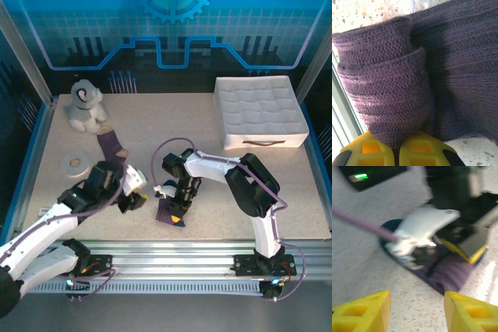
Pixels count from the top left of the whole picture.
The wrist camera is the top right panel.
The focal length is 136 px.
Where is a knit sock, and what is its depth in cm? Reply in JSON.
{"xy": [388, 100], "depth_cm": 5.9}
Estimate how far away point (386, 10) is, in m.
0.085
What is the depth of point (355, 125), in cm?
18.7
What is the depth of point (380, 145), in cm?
7.0
